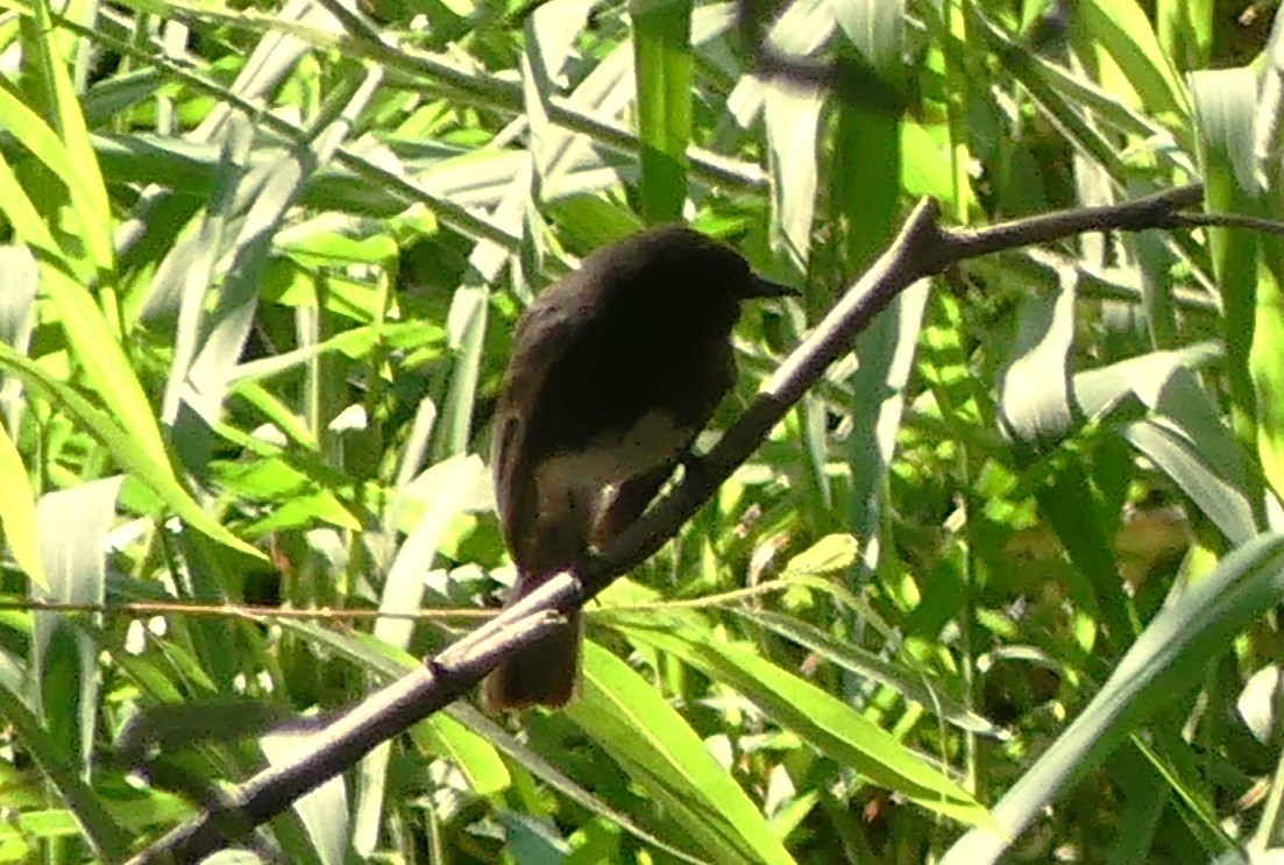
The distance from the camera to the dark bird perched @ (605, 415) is 35.5 inches.
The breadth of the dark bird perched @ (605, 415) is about 2.2 inches.
